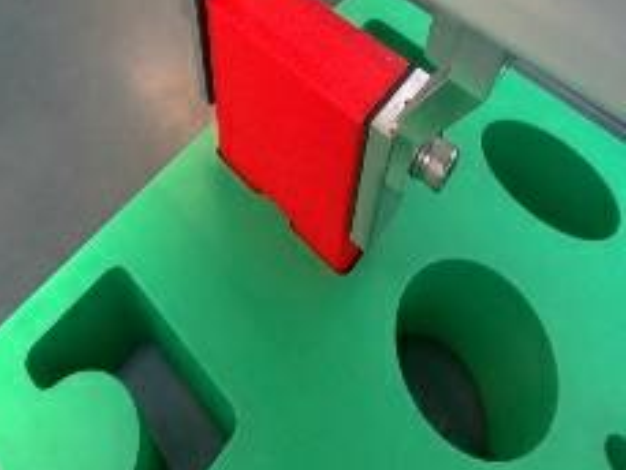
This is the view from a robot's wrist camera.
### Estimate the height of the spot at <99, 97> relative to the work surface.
0.0cm

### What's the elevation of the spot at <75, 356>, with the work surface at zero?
2.9cm

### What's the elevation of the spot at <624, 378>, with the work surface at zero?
5.2cm

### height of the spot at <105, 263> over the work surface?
4.7cm

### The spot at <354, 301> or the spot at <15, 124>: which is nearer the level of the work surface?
the spot at <15, 124>

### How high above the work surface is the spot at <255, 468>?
5.0cm

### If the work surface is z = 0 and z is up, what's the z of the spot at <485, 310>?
3.5cm

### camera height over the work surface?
17.7cm

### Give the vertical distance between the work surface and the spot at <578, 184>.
3.9cm

